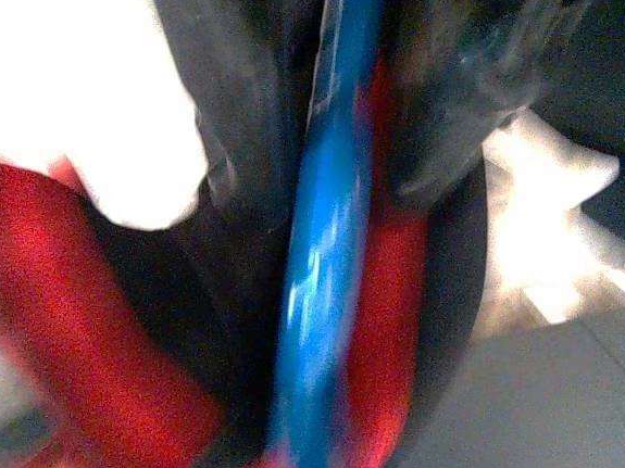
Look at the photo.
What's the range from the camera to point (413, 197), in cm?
7.5 cm.
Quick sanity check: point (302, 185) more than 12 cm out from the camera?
No.
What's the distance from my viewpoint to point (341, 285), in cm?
6.7 cm.
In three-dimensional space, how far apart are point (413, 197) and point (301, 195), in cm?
2.1 cm.
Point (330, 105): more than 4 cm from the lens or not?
Yes.
